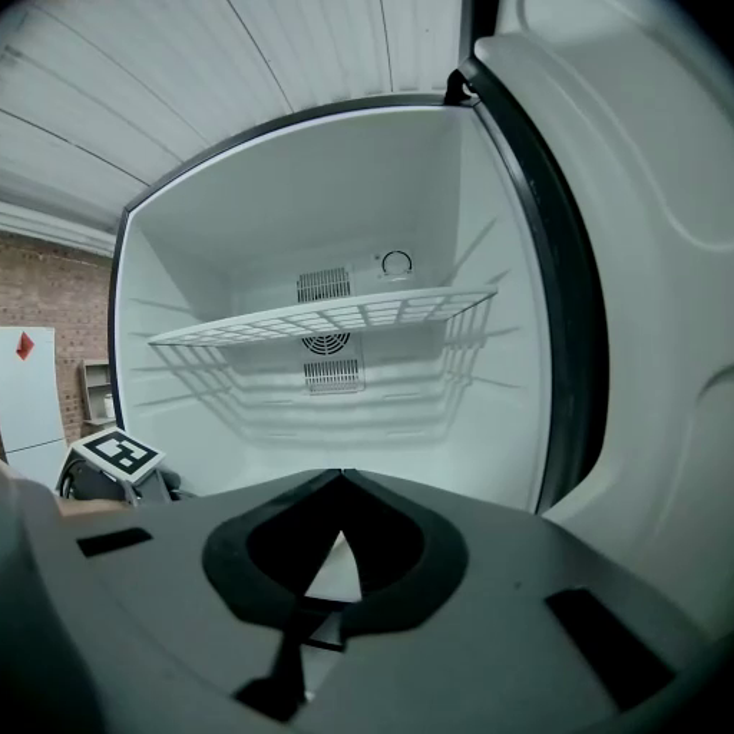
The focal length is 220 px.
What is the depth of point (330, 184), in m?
0.191
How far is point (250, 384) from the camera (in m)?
0.364
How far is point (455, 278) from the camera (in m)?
0.215
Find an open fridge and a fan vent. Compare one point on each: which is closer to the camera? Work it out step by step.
Open fridge: pixel (224, 237), depth ~ 24.7 cm
Fan vent: pixel (326, 344), depth ~ 32.8 cm
Compare the depths: 24.7 < 32.8
Answer: open fridge
